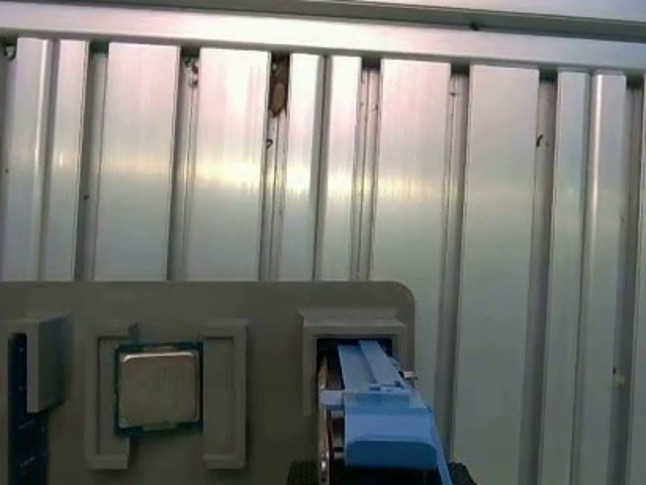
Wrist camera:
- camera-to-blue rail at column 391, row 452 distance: 11.9cm
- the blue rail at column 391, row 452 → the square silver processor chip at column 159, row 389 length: 15.8cm
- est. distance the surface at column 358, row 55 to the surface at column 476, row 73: 5.3cm
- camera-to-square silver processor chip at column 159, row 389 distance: 25.4cm
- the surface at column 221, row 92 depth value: 27.6cm
